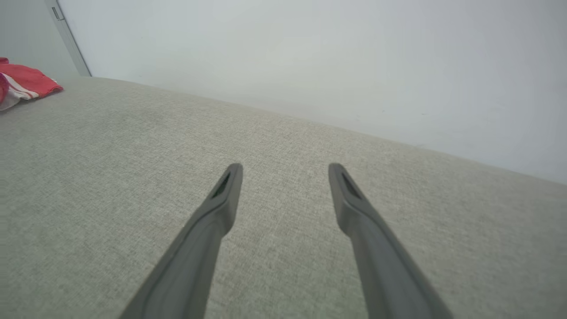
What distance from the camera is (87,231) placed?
0.466 feet

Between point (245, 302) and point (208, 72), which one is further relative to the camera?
point (208, 72)

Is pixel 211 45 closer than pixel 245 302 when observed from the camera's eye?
No

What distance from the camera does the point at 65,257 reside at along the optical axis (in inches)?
4.99

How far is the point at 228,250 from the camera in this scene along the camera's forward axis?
13.6cm

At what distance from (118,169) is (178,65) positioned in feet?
1.524

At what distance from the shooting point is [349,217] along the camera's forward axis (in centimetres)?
7.9

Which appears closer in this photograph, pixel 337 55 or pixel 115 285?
pixel 115 285

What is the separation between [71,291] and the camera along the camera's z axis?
0.112 metres

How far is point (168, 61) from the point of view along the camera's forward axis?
568mm

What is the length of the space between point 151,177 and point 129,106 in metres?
0.181

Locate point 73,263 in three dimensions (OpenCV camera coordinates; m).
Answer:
(-0.128, 0.066, 0.125)

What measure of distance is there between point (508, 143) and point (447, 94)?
0.140 m

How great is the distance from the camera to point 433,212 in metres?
0.167

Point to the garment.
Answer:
[24, 82]

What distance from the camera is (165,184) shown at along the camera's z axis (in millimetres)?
179

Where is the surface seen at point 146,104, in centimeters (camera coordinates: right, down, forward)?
(-20.1, -7.7, 31.6)

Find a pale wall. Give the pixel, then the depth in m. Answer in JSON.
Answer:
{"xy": [309, 57], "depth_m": 0.417}
